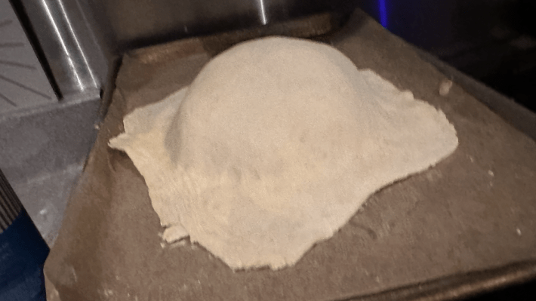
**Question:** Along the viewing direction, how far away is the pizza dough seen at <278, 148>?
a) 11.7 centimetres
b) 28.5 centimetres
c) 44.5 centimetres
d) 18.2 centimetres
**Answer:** c)

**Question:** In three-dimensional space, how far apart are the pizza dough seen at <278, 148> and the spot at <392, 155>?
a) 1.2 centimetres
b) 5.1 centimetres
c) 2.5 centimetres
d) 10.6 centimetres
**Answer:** d)

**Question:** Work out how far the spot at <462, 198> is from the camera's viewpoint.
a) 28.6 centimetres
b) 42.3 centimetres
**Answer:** b)

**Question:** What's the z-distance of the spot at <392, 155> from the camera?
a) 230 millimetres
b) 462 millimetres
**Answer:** b)

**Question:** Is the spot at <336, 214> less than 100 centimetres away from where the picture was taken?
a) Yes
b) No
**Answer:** a)

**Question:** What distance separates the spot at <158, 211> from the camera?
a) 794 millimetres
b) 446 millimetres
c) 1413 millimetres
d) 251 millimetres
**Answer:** b)

